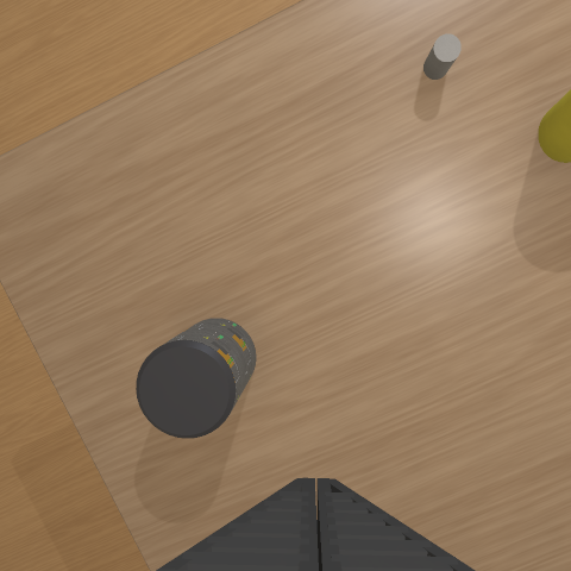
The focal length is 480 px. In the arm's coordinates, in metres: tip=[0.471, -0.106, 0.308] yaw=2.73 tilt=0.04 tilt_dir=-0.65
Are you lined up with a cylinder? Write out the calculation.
Cylinder: pixel (441, 56)
Going straight down, the gripper lands at: (324, 313)
Offset right in the picture ≈ 0.088 m
Offset up in the picture ≈ 0.215 m
Picture right, in the arm's axes = (cos(yaw), sin(yaw)) = (cos(2.73), sin(2.73)) = (-0.916, 0.400)
Picture up, in the arm's axes = (-sin(yaw), cos(yaw)) = (-0.400, -0.916)
Move = offset right × picture right + offset up × picture up = 0.088 × (-0.916, 0.400) + 0.215 × (-0.400, -0.916) = (-0.167, -0.162) m
Target = tip + move = (0.471, -0.106) + (-0.167, -0.162) = (0.304, -0.268) m
Length of the move = √((-0.167)² + (-0.162)²) = 0.233 m
Lined up (within 0.02 m)? 0.233 ≥ 0.02, so no
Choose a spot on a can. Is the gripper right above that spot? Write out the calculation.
Can: pixel (196, 378)
Going straight down, the gripper lands at: (324, 313)
Offset right in the picture ≈ -0.091 m
Offset up in the picture ≈ -0.034 m
Picture right, in the arm's axes = (cos(yaw), sin(yaw)) = (cos(2.73), sin(2.73)) = (-0.916, 0.400)
Picture up, in the arm's axes = (-sin(yaw), cos(yaw)) = (-0.400, -0.916)
Move = offset right × picture right + offset up × picture up = -0.091 × (-0.916, 0.400) + (-0.034) × (-0.400, -0.916) = (0.097, -0.005) m
Target = tip + move = (0.471, -0.106) + (0.097, -0.005) = (0.568, -0.111) m
Length of the move = √(0.097² + (-0.005)²) = 0.097 m
Lined up (within 0.02 m)? 0.097 ≥ 0.02, so no
